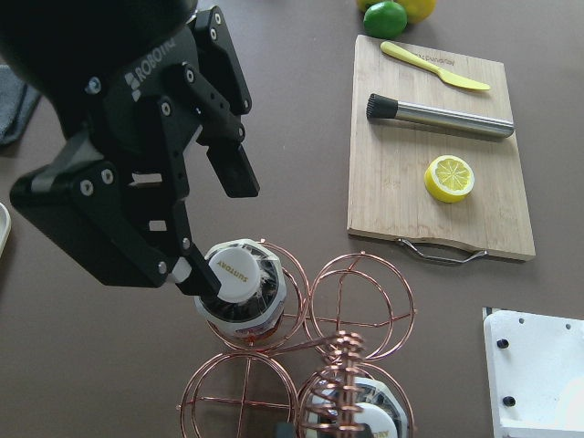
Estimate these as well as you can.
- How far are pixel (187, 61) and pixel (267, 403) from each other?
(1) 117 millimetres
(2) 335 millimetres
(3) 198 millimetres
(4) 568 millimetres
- 2
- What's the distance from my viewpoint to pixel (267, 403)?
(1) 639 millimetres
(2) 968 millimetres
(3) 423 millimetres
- 3
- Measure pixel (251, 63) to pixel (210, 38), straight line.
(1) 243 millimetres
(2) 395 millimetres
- 2
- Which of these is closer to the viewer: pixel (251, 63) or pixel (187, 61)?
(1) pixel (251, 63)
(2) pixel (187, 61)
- 2
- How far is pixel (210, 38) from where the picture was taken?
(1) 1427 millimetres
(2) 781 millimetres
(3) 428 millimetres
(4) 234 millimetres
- 4
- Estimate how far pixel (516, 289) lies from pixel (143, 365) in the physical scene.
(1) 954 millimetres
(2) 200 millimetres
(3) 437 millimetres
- 3
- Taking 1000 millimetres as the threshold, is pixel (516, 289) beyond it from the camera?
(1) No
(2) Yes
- 1
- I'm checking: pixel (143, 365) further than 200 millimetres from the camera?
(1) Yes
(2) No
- 1
